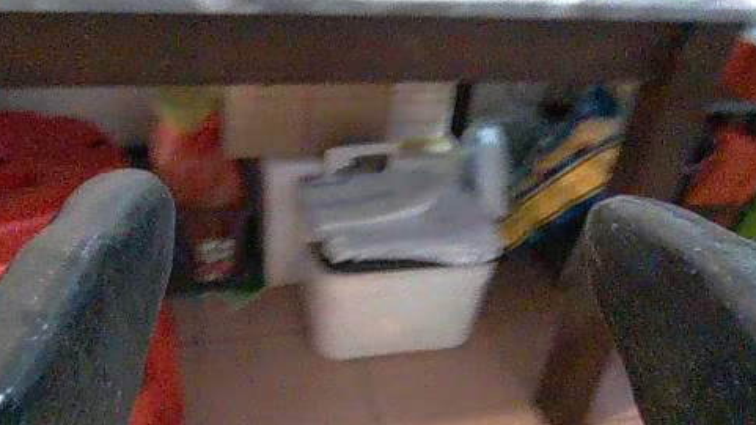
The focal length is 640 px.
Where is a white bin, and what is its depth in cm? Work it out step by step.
Position in the image: (373, 314)
Endpoints: (307, 306), (477, 314)
Span in the image = sqrt((477 - 307)**2 + (314 - 306)**2) = 170 px
True span ~ 29.0 cm
Depth = focal length * true span / span in the image = 640 * 29.0 / 170 = 109.2 cm
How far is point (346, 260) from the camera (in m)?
0.967
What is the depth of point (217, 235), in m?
1.164
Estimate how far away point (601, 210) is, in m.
0.101
